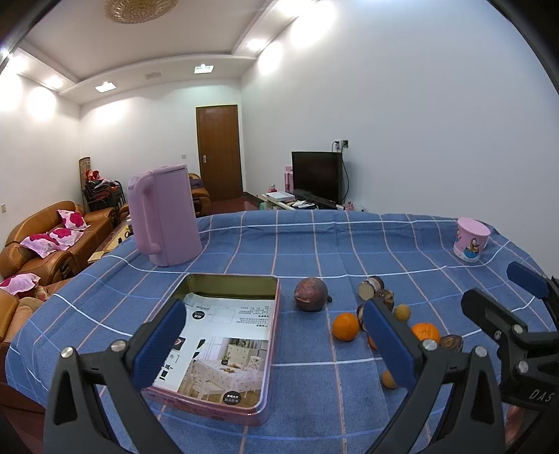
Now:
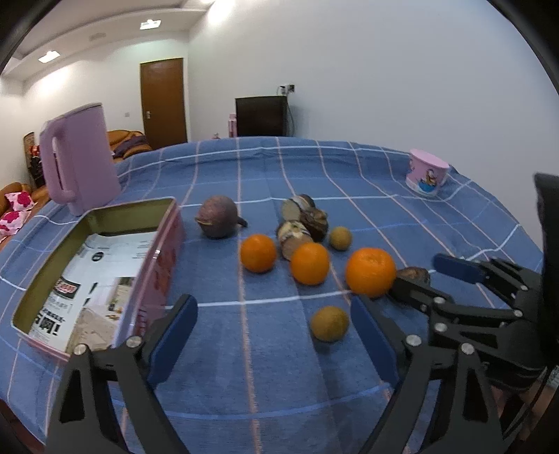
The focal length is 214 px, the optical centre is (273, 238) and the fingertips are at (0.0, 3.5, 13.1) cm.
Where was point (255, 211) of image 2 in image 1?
[335, 287]
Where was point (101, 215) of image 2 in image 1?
[199, 278]
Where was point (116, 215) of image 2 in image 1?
[215, 281]
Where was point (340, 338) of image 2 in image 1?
[399, 386]
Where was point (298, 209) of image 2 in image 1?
[373, 290]
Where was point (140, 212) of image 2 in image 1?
[240, 282]
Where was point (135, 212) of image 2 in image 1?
[235, 281]
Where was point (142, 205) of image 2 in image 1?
[244, 277]
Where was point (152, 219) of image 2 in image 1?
[250, 289]
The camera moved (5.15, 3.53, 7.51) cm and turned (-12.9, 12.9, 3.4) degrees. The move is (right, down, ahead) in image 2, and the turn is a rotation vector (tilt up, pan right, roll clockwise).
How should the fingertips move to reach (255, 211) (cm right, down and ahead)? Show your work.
Same point in image 1: (335, 287)
Lens distortion: too large to triangulate
Estimated depth ≈ 29.4 cm
Right of the camera = (x - centre x) * depth / focal length = (255 - 273) * 29.4 / 214 = -2.5 cm
Down from the camera = (y - centre y) * depth / focal length = (211 - 238) * 29.4 / 214 = -3.7 cm
Offset = (right, down, depth) - fingertips = (-2.5, -3.7, 29.4) - (0.0, 3.5, 13.1) = (-2.5, -7.2, 16.3) cm
Is that point where the fingertips would close? no
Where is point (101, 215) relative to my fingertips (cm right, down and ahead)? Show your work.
Same point in image 1: (199, 278)
Lens distortion: too large to triangulate
Estimated depth ≈ 22.2 cm
Right of the camera ≈ -23.6 cm
Down from the camera ≈ -3.1 cm
Offset = (right, down, depth) - fingertips = (-23.6, -3.1, 22.2) - (0.0, 3.5, 13.1) = (-23.6, -6.6, 9.1) cm
Is that point where the fingertips would close? no
